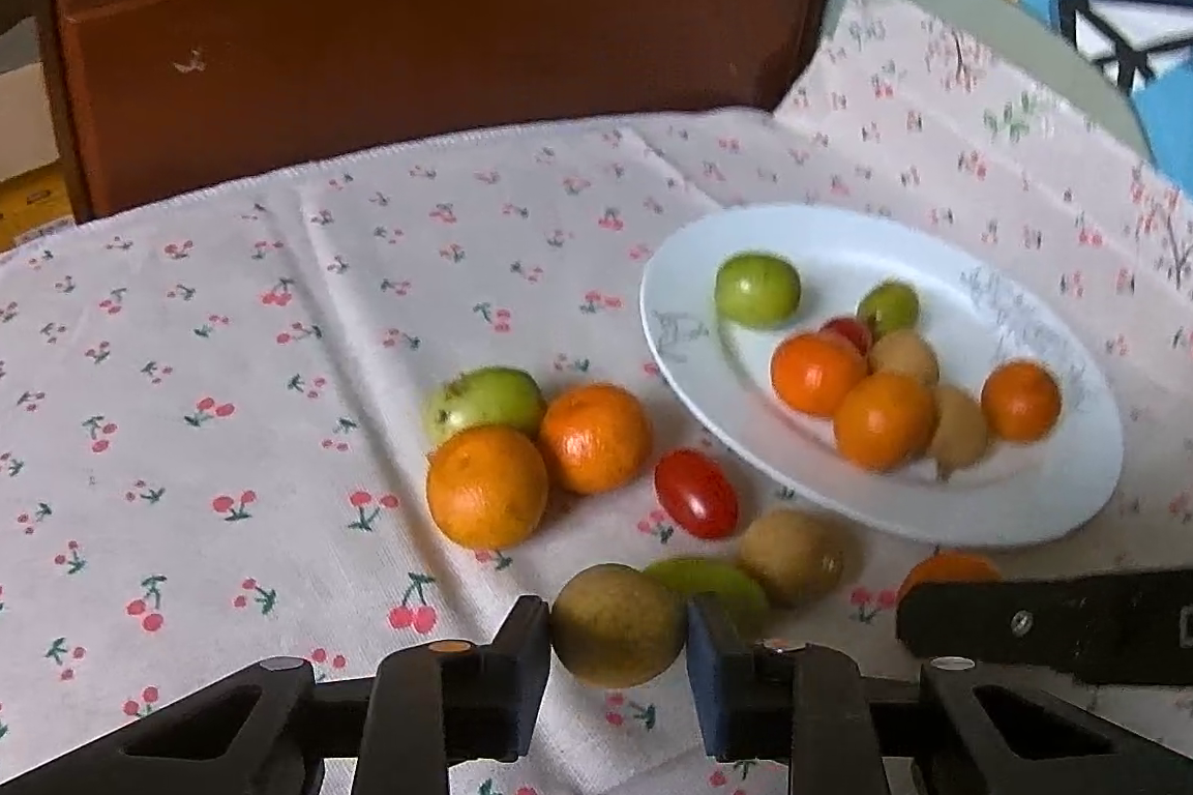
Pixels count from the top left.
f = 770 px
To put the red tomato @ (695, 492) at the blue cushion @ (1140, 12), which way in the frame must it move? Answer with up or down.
Up.

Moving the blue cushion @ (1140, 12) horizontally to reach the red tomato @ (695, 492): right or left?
Left.

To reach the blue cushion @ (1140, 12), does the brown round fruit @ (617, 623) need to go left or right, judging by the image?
Right.

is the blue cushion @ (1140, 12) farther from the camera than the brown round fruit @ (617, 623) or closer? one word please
Farther.

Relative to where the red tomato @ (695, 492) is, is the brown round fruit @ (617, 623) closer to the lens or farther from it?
Closer.

